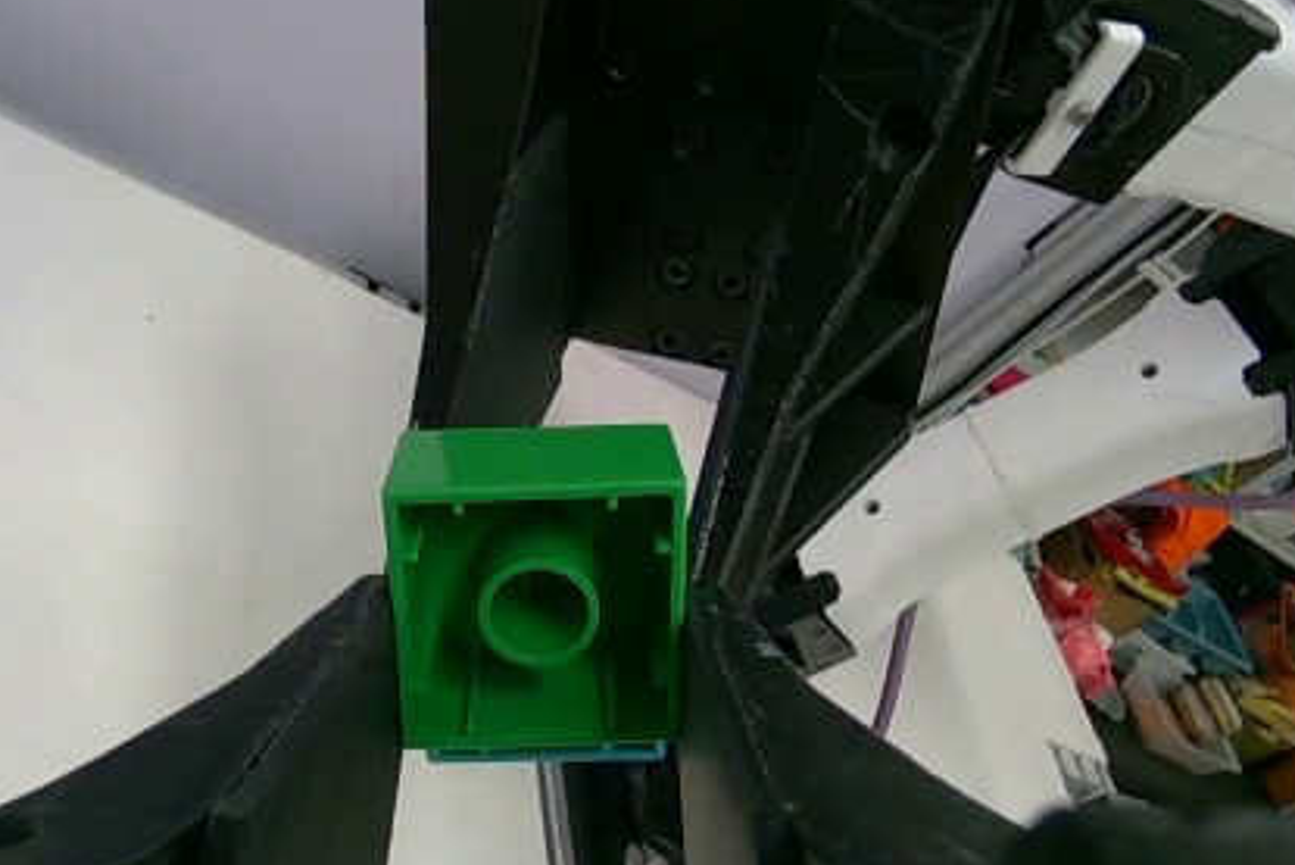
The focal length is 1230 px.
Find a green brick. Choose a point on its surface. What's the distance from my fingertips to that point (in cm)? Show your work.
Where the fingertips would meet: pixel (536, 608), depth ≈ 14.9 cm
Green brick: pixel (535, 541), depth ≈ 13.0 cm
Forward = object depth - fingertip depth = 13.0 - 14.9 = -1.9 cm
Right of the fingertips ≈ 0.1 cm
Down from the fingertips ≈ -0.9 cm
Straight-line distance = √(forward² + right² + down²) = √((-1.9)² + 0.1² + (-0.9)²) = 2.1 cm
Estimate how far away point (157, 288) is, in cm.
57.9
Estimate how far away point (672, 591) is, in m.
0.131
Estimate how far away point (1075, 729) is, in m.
0.921
